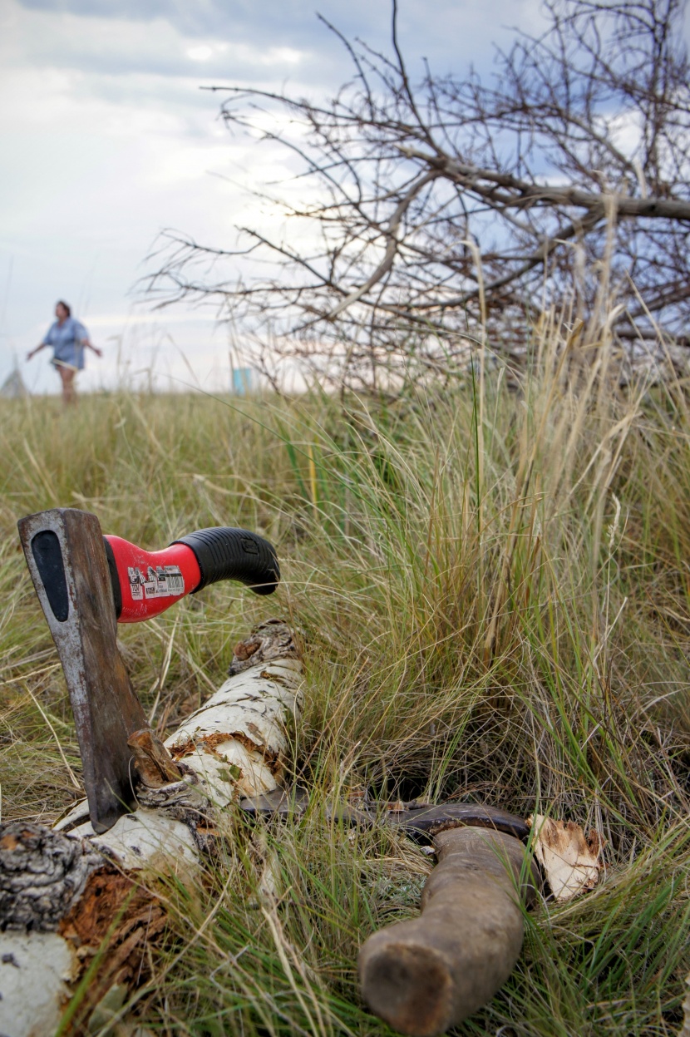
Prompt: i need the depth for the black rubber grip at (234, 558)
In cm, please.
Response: ~64.1cm.

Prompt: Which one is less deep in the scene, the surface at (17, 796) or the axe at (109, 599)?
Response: The axe at (109, 599).

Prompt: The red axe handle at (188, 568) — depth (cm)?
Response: ~59.4cm.

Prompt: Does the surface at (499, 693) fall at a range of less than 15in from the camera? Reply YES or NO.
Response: NO.

